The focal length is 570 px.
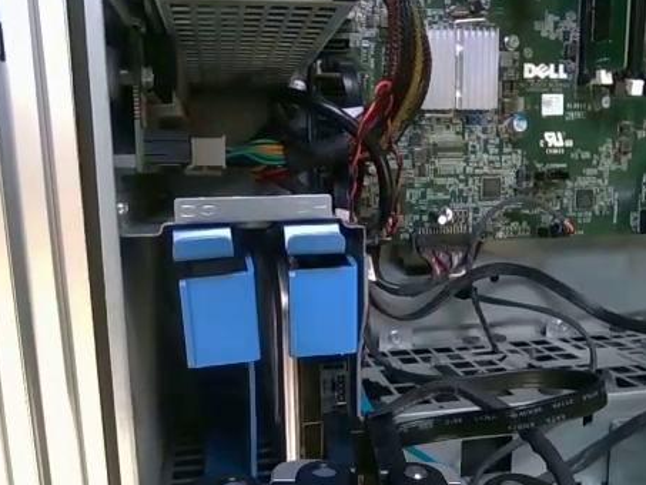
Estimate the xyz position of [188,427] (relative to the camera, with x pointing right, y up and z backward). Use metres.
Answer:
(-0.065, -0.090, -0.270)

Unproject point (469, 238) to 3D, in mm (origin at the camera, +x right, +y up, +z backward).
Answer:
(81, 2, -314)

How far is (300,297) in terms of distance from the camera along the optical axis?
162 millimetres

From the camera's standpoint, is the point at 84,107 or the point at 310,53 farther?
the point at 310,53

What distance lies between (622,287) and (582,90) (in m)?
0.125

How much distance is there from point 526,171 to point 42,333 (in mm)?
278

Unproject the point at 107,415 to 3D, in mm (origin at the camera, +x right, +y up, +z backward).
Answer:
(-58, -46, -148)

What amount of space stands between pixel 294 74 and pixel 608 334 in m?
0.233

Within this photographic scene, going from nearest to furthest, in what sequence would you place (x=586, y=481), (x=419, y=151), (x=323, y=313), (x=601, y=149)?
1. (x=323, y=313)
2. (x=586, y=481)
3. (x=419, y=151)
4. (x=601, y=149)

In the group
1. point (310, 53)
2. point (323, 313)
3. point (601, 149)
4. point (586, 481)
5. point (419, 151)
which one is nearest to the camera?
point (323, 313)

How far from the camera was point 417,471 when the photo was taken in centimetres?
10.8

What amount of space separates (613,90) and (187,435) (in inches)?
11.16

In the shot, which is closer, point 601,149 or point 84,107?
point 84,107

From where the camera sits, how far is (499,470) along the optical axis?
0.245 m

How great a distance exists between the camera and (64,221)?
0.292 m

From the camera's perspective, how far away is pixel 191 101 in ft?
0.898

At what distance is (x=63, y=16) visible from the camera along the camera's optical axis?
28.5 centimetres

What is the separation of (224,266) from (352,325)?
0.042m

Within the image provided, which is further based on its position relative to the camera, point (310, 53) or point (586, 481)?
point (586, 481)

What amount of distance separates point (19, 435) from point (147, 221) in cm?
20.8

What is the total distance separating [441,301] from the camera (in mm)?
308

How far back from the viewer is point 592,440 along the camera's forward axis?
0.251 m

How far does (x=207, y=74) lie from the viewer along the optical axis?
0.241 meters
